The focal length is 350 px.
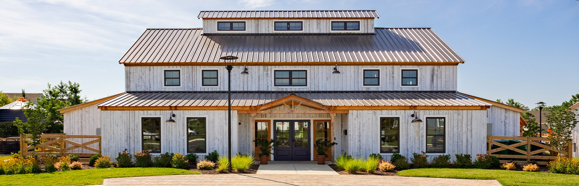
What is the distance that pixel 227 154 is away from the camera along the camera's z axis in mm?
14883

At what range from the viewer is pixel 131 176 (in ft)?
38.6

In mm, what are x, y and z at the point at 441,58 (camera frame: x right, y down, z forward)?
(7784, -1768, 17859)

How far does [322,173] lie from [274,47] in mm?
8560

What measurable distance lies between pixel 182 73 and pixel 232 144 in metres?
5.04

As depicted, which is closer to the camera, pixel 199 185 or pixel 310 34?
pixel 199 185

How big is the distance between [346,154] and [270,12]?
11.1 m

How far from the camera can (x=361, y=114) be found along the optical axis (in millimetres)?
14812

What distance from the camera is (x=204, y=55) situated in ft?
59.2

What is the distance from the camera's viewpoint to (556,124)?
546 inches

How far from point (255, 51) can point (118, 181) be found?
9.81m

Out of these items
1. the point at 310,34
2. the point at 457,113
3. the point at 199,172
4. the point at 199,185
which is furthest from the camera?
the point at 310,34

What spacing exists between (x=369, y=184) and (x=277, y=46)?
1072cm

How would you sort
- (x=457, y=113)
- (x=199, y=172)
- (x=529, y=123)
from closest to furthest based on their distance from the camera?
1. (x=199, y=172)
2. (x=457, y=113)
3. (x=529, y=123)

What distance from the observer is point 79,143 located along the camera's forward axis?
57.5ft

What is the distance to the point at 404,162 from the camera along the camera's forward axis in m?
13.9

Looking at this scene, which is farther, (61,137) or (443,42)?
(443,42)

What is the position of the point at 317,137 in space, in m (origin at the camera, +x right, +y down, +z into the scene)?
(1.32, 2.12, 16.61)

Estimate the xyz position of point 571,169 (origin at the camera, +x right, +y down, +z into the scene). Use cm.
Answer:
(1018, 275, 1259)

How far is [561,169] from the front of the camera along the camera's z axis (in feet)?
41.8

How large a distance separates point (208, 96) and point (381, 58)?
28.9 ft

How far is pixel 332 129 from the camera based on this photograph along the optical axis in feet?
50.0

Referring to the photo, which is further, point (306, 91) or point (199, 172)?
point (306, 91)
